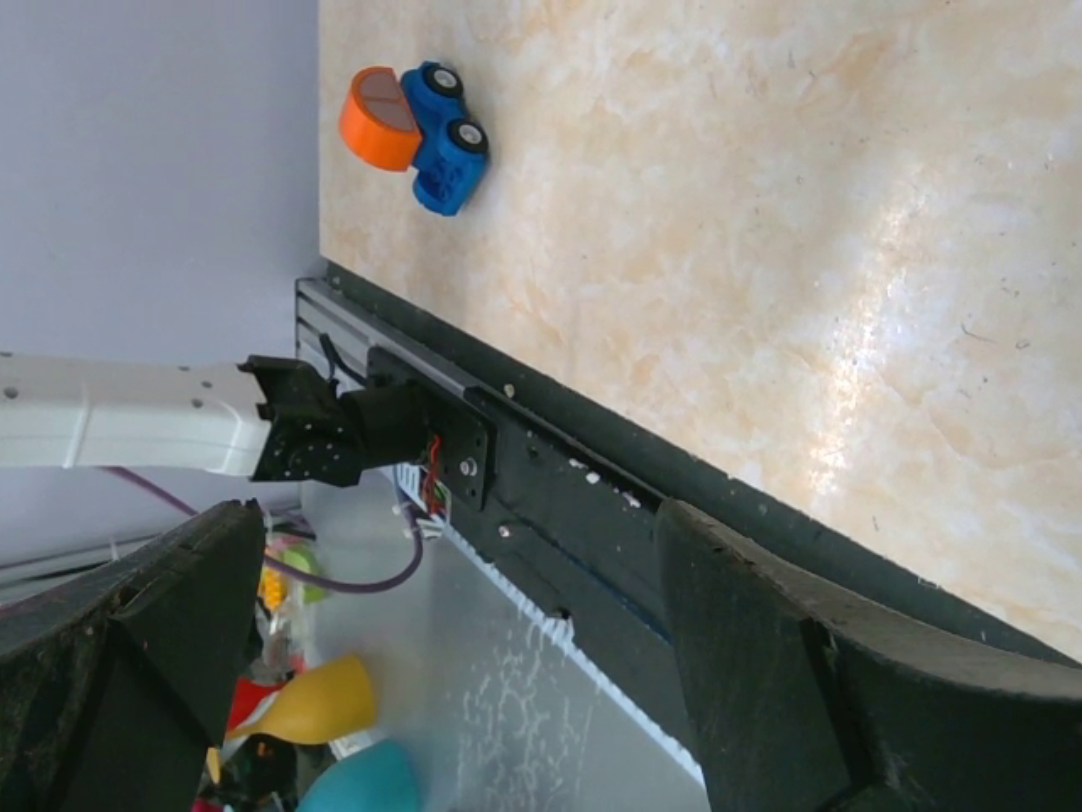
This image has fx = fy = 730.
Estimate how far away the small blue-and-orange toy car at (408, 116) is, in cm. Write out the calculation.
Actual size ≈ 10.3 cm
Edges: (355, 76), (482, 171)
Size in pixels = √((482 - 355)² + (171 - 76)²) = 159 px
Depth = focal length · actual size / size in pixels = 730 · 10.3 / 159 = 47.3 cm
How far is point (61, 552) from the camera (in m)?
0.809
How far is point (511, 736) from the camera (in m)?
0.540
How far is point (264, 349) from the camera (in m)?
0.821
